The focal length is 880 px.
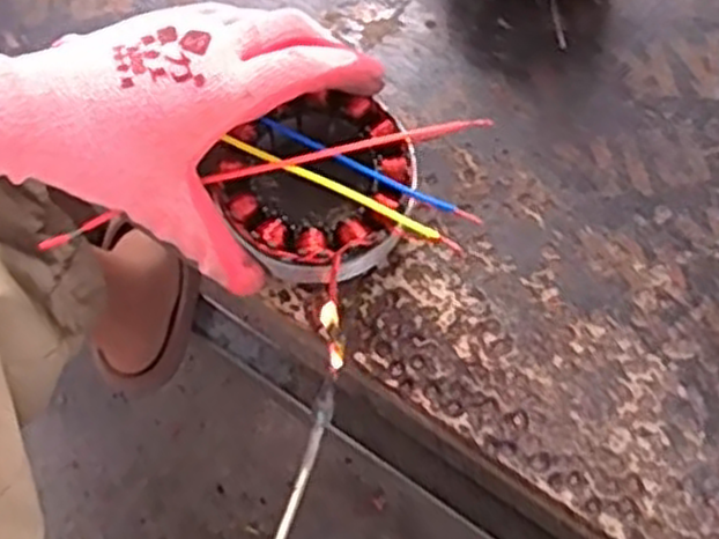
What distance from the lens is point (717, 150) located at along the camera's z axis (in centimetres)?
42.0

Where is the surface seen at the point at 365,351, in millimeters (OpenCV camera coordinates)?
(3, 35, 388)

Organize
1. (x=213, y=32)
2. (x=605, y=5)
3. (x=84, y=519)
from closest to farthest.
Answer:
(x=213, y=32) → (x=605, y=5) → (x=84, y=519)

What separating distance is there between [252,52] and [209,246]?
81mm

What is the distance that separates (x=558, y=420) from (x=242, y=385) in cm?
60.3

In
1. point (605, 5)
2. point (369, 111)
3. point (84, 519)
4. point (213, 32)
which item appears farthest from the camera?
point (84, 519)

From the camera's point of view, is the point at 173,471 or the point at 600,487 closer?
the point at 600,487

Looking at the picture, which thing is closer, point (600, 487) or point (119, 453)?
point (600, 487)

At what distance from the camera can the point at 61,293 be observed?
1.830 ft

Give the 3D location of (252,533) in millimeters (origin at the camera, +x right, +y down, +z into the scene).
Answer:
(-106, 258, 893)

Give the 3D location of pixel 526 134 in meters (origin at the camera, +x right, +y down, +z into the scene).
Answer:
(0.081, -0.065, 0.420)

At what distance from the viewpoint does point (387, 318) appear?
0.39 metres

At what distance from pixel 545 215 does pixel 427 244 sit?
5.8 cm

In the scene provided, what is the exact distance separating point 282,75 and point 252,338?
0.48 m

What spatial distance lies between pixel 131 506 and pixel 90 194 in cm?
64.1

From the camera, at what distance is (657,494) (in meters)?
0.37

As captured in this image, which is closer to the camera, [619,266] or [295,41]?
[295,41]

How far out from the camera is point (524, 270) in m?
0.40

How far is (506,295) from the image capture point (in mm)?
396

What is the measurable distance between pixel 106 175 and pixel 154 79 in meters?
0.04

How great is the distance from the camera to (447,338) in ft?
1.28

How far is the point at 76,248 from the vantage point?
1.906 feet

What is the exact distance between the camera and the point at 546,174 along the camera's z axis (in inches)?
16.33
